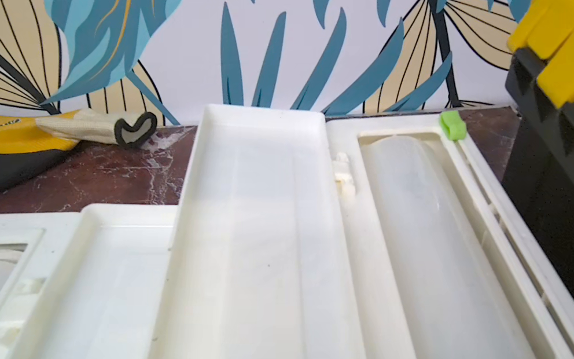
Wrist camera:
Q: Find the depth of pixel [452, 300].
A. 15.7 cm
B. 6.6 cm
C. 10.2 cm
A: A.
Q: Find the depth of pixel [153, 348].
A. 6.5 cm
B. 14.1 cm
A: B.
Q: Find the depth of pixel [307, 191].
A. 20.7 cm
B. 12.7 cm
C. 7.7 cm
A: A.
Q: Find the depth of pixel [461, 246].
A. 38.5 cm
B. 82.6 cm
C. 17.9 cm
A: C.
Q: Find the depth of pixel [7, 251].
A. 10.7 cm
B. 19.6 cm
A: B.
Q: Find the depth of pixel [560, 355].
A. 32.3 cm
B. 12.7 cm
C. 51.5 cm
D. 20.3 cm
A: B.
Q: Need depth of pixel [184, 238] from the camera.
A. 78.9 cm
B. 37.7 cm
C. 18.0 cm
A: C.
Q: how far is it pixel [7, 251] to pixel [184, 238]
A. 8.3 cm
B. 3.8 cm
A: A.
